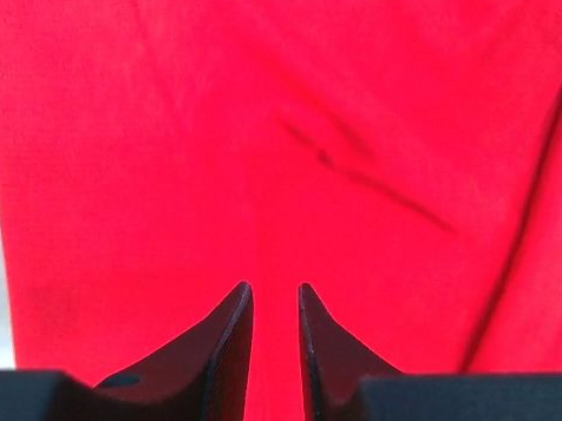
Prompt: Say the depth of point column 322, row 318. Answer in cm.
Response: I'd say 11.0 centimetres.

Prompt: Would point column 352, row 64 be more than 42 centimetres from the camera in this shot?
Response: No.

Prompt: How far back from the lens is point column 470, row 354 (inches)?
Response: About 9.2 inches from the camera.

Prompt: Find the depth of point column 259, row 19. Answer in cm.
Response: Close to 19.7 centimetres.

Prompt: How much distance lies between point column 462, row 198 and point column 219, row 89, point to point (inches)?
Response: I get 4.9 inches.

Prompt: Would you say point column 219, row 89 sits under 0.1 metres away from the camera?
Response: No.

